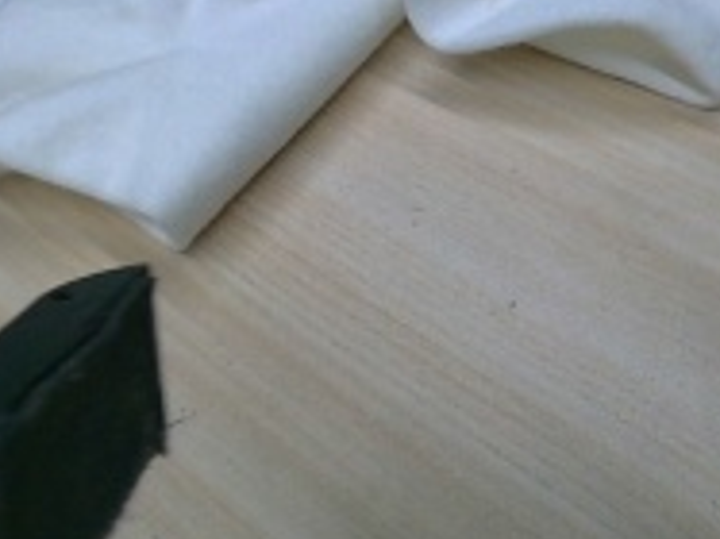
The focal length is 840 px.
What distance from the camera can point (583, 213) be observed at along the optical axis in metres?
0.155

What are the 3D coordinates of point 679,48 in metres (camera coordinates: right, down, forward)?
(0.061, -0.042, 0.155)

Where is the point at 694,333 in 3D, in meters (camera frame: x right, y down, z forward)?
(0.057, 0.011, 0.139)

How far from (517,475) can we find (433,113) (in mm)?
78

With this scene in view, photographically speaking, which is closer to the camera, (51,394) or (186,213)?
(51,394)

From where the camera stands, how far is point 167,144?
0.525 ft

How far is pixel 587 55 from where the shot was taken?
16.7 cm

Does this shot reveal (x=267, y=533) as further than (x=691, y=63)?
No

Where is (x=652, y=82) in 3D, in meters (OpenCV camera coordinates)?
(0.060, -0.038, 0.165)

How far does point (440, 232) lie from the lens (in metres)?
0.158

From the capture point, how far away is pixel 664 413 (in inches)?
5.25

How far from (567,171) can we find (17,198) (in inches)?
4.49

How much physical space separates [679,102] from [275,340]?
0.306ft

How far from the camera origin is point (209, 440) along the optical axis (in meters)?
0.145

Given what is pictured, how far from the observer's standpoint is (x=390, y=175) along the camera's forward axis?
167 millimetres

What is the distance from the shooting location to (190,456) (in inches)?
5.69

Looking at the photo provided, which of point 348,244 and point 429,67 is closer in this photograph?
point 348,244

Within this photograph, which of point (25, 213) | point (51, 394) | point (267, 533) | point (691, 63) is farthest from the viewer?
point (25, 213)

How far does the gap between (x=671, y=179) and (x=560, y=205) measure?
0.87 inches

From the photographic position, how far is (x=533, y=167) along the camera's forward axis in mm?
162

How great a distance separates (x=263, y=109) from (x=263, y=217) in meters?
0.021

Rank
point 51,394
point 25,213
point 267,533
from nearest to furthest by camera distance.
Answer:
1. point 51,394
2. point 267,533
3. point 25,213

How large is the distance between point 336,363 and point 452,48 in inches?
2.65
